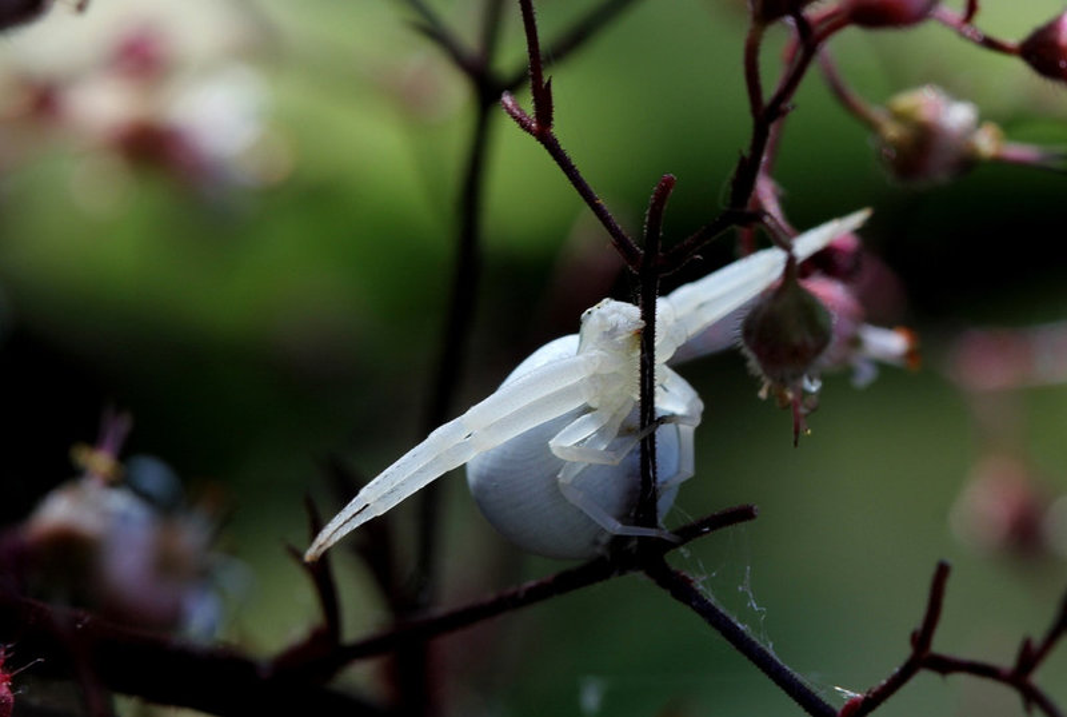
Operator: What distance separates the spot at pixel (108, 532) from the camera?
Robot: It's 7cm away.
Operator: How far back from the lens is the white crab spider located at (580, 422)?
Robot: The depth is 6cm.
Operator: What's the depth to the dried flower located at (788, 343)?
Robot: I'd estimate 5cm.
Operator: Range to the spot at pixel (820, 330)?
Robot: The camera is 5cm from the spot at pixel (820, 330).
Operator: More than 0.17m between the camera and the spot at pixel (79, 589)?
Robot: No.
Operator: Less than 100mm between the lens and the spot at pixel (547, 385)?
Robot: Yes.
